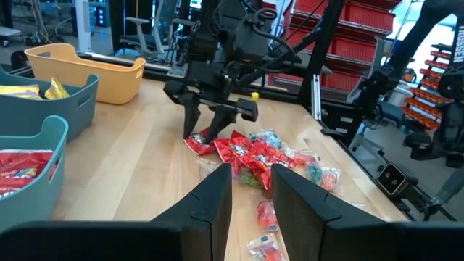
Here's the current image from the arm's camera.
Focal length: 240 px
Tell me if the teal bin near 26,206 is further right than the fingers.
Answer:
no
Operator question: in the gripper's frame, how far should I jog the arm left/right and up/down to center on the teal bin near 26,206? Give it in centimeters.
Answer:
left: 17.3 centimeters, then down: 6.1 centimeters
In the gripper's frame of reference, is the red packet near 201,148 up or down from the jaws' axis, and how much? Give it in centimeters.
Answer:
down: 11.1 centimeters
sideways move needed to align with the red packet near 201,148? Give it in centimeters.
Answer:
left: 6.7 centimeters
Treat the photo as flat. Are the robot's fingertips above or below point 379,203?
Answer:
above
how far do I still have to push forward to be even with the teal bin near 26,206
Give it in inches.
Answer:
around 2.2 inches
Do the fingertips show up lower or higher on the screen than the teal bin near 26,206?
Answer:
higher
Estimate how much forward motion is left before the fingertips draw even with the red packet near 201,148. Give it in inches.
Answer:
around 11.0 inches
